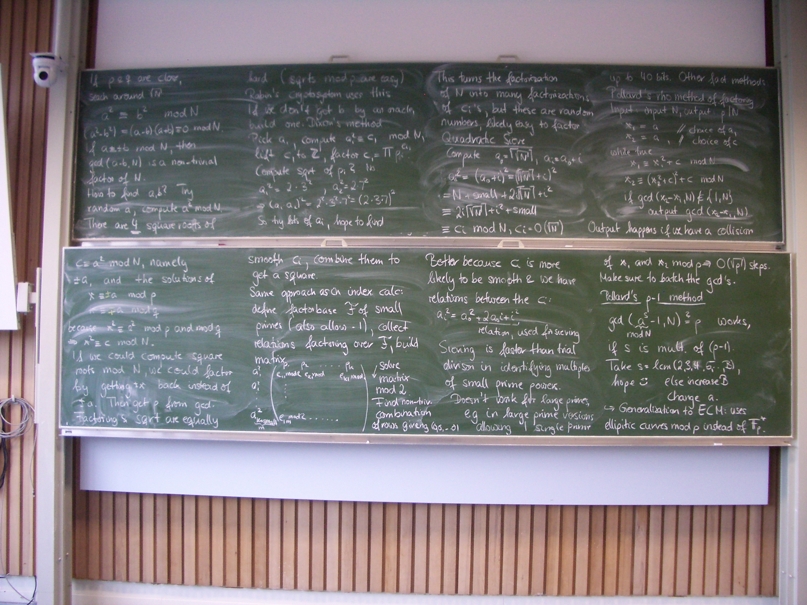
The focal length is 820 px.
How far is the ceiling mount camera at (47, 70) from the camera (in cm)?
433.0
